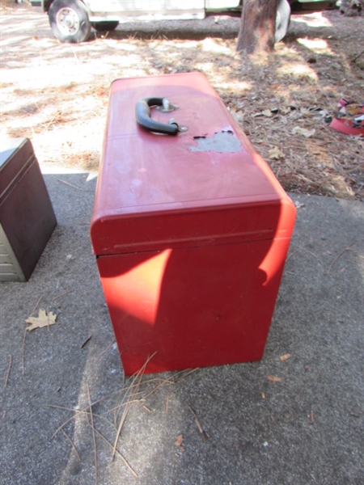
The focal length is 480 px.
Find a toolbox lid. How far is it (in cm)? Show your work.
Location: (181, 173)
Opposite edges: (105, 137), (291, 226)
Size in the image = √((291 − 105)² + (226 − 137)²) = 206 px
True size ≈ 26.1 cm
Depth = focal length × true size / size in the image = 480 × 26.1 / 206 = 60.8 cm
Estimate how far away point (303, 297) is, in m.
0.874
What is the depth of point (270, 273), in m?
0.636
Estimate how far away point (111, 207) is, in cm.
56.6
